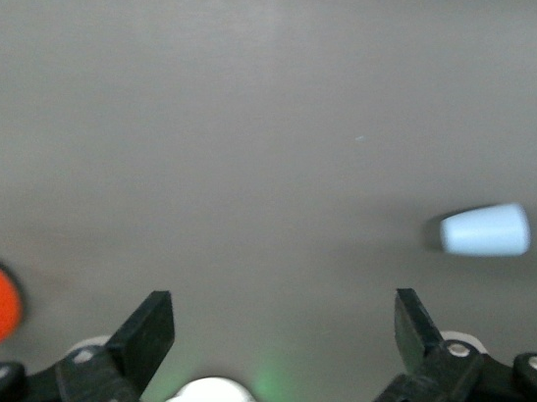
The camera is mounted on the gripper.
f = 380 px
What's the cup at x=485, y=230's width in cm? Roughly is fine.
Maybe 7cm.

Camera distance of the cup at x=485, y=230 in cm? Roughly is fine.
Roughly 56cm from the viewpoint.

